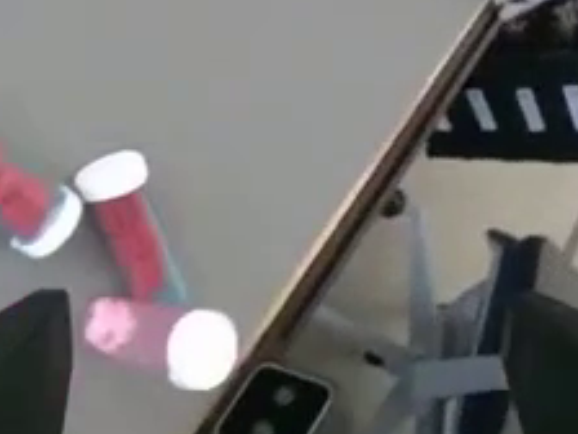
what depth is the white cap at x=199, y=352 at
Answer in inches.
11.0 inches

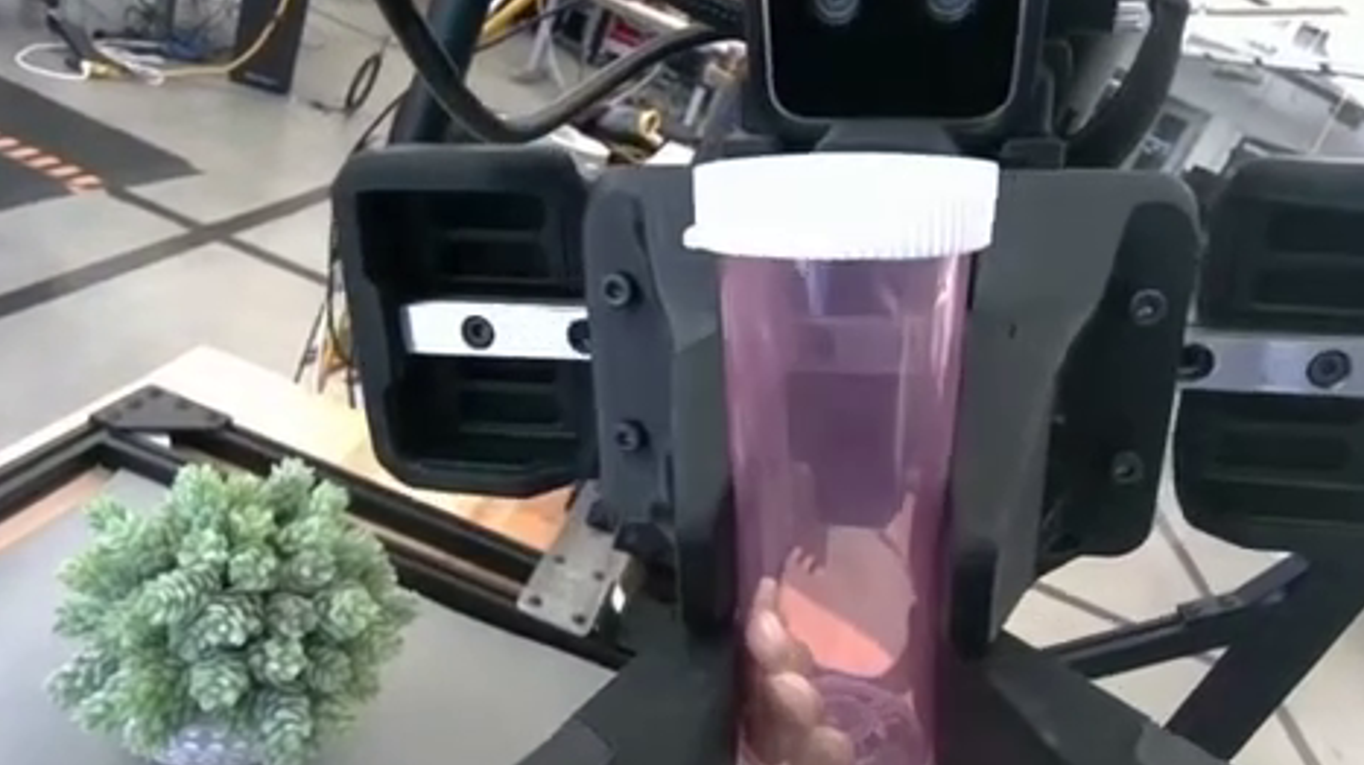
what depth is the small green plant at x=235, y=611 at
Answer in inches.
15.0 inches

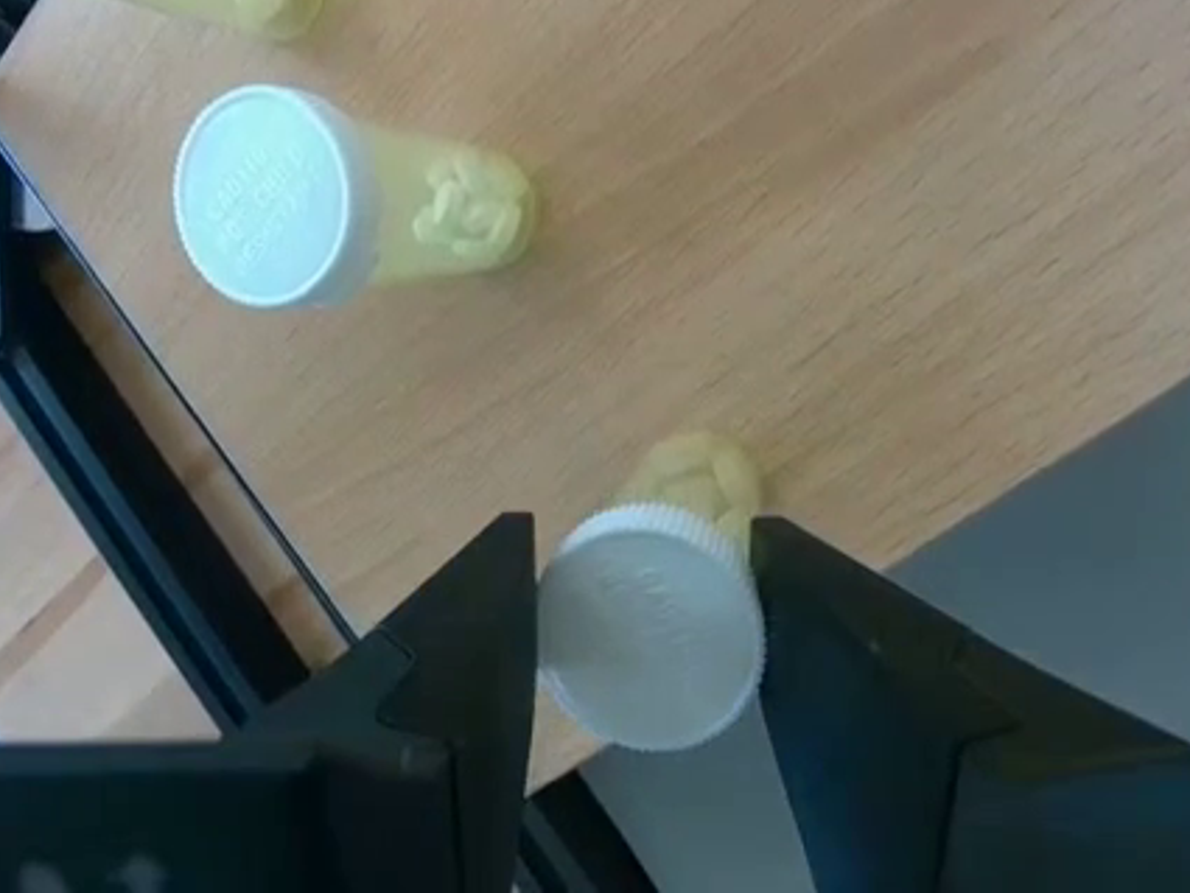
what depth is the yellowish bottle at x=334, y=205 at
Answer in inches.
4.1 inches

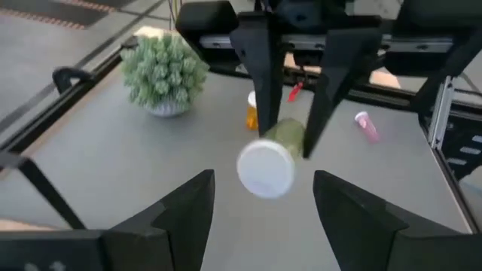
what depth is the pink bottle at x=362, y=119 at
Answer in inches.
20.3 inches

